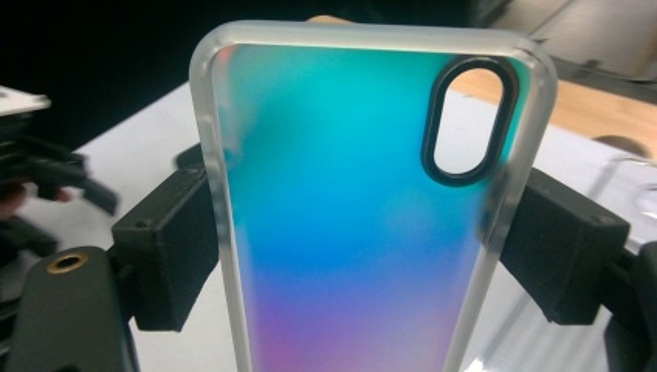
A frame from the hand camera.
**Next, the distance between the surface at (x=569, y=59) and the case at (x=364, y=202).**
1766 mm

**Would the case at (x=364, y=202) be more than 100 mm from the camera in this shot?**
nope

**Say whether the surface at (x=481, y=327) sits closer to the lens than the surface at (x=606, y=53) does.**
yep

